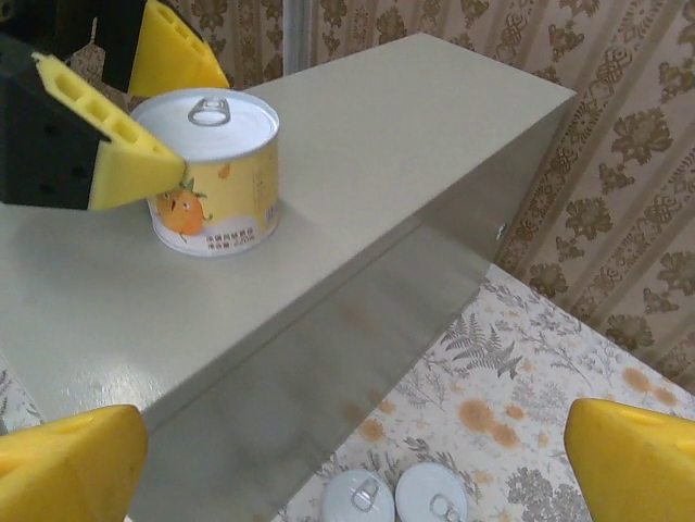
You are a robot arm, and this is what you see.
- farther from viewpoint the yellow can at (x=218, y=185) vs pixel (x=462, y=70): pixel (x=462, y=70)
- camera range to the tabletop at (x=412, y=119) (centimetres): 37.5
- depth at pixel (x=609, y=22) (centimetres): 50.1
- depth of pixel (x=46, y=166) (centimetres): 16.2
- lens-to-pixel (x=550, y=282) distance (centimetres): 72.1
